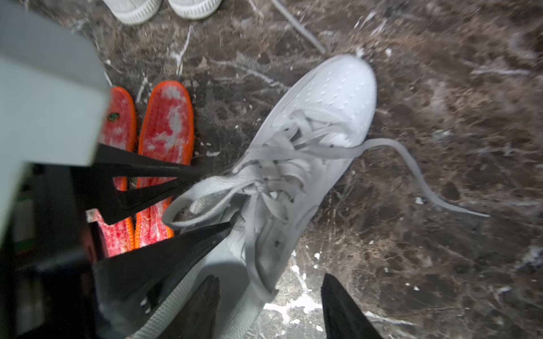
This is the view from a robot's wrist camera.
### Which would a vertical shutter slit moving right-to-left across the frame expose first, the white sneaker seen at (308, 143) or the shoe seen at (133, 12)?
a) the shoe b) the white sneaker
b

### With the picture turned half a revolution, where would the shoe seen at (133, 12) lie relative to the gripper, right or left?
a) left b) right
b

### To keep clear of the orange insole seen at (167, 136), should the operator jog the gripper to the right or left, as seen in the camera image?
a) left b) right
b

### To pass between the orange insole seen at (167, 136) and the white sneaker seen at (308, 143) without going around either, which side of the orange insole seen at (167, 136) should the fingers skim past, left or right?
a) left b) right
b

### For a time-of-flight sensor at the lens, would the shoe seen at (133, 12) or the white sneaker seen at (308, 143) return its echo later? Select the white sneaker seen at (308, 143) or the shoe seen at (133, 12).
a) the shoe b) the white sneaker
a

